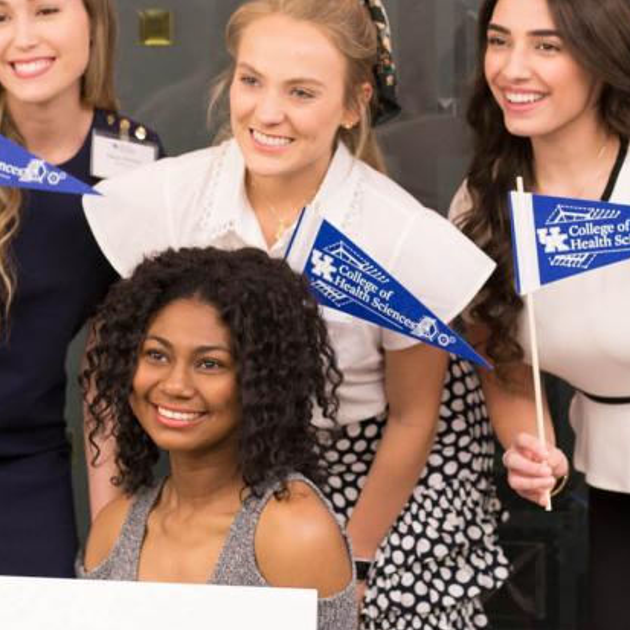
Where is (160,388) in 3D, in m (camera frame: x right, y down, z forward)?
(-0.20, 0.10, 2.45)

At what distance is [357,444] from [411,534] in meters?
0.18

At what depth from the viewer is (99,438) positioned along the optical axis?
9.49 feet

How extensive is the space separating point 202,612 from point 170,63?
153cm

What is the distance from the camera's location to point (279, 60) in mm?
2814

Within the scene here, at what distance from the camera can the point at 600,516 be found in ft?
10.1

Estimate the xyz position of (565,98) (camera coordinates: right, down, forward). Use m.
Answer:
(0.39, -0.34, 2.85)

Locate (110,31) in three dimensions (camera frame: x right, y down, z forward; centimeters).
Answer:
(-34, -47, 306)

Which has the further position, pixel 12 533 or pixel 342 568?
pixel 12 533

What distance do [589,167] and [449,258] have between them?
0.27 metres

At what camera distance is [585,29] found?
111 inches

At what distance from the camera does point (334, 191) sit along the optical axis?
287 cm

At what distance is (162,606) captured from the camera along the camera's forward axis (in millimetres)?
2272

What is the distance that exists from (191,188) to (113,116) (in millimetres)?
261

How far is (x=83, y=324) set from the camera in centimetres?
305

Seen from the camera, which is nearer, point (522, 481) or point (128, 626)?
point (128, 626)

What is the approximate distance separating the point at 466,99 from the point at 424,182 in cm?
17

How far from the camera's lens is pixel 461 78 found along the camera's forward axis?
3446 millimetres

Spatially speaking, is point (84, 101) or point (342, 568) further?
point (84, 101)

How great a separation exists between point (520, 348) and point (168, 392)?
754 mm

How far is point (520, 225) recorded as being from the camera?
268 centimetres
